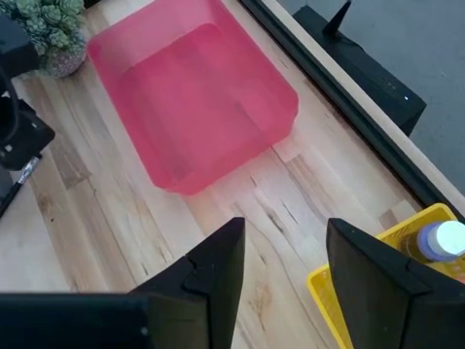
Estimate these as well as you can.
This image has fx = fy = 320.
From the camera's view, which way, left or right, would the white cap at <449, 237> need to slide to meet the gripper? left
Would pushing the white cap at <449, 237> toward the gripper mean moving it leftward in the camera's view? yes
